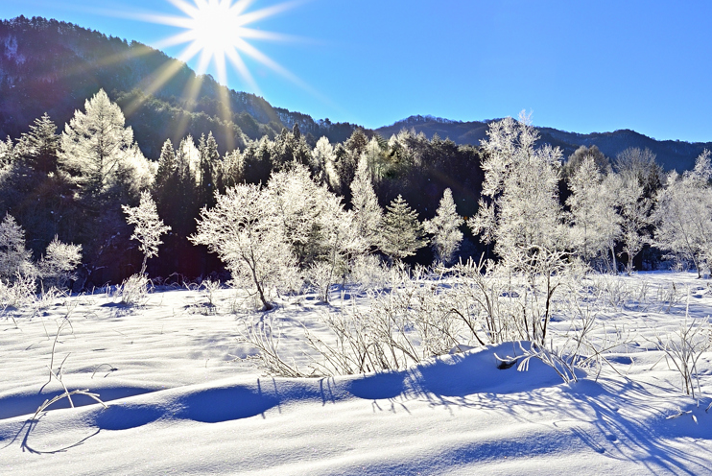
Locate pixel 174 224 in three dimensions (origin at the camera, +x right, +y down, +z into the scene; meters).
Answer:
(-13.11, -1.16, 31.98)

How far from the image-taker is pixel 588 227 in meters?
25.6

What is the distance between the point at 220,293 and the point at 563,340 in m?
11.4

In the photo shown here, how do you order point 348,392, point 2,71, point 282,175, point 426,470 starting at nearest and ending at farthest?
point 426,470 < point 348,392 < point 282,175 < point 2,71

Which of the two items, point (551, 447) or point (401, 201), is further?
point (401, 201)

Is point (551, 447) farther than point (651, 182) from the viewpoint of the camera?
No

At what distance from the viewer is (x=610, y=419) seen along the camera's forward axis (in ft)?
6.56

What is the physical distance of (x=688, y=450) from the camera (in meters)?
1.67

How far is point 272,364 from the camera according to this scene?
366 centimetres

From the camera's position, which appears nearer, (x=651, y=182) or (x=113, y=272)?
(x=113, y=272)

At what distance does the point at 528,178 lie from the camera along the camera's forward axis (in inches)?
660

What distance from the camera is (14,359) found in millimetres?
4499

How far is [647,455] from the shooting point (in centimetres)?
162

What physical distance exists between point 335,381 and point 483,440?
1333mm

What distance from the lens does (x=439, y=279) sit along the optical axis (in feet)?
14.9

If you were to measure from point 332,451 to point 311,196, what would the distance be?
811 inches

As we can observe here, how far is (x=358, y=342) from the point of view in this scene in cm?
368

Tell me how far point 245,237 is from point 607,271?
21982 millimetres

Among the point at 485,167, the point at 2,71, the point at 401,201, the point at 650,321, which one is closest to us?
the point at 650,321

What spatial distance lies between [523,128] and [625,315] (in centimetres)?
1159

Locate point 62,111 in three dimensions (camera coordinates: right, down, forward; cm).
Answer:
(-4632, -2042, 6989)

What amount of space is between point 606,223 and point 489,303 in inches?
1058

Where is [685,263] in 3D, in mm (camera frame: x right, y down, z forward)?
(22754, 1739, 27232)
